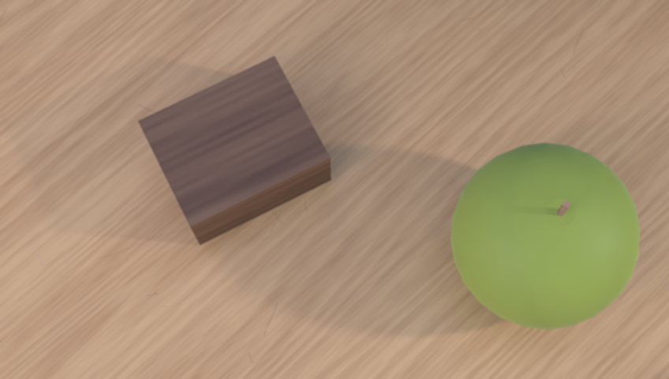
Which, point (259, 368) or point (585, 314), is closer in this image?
point (585, 314)

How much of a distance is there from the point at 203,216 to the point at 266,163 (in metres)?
0.03

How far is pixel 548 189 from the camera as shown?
0.36 m

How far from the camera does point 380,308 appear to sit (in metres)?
0.41

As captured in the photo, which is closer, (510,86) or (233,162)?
(233,162)

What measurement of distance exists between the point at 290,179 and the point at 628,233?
125 millimetres

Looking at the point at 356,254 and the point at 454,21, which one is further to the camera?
the point at 454,21

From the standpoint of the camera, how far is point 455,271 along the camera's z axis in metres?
0.41

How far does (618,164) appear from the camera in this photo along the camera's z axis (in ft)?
1.39

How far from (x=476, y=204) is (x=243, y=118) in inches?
3.81

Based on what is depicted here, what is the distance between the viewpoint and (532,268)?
13.89 inches

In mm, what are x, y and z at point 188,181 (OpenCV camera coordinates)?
(-55, -3, 393)

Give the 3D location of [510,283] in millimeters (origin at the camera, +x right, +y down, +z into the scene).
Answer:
(60, 32, 358)

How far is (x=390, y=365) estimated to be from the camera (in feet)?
1.31

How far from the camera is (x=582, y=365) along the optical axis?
1.312ft

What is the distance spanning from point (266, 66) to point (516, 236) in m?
0.12

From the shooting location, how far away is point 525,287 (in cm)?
35.6
